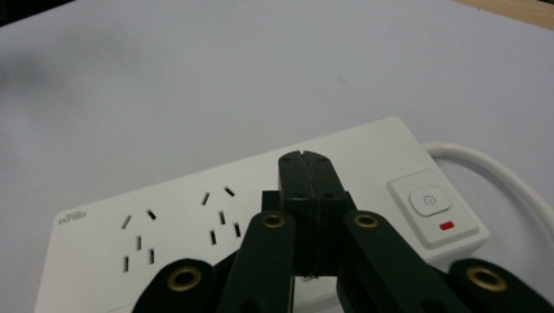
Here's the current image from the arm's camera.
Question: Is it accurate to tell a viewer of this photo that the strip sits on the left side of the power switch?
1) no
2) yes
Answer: 2)

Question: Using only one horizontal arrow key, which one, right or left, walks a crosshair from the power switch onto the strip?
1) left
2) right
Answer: 1)

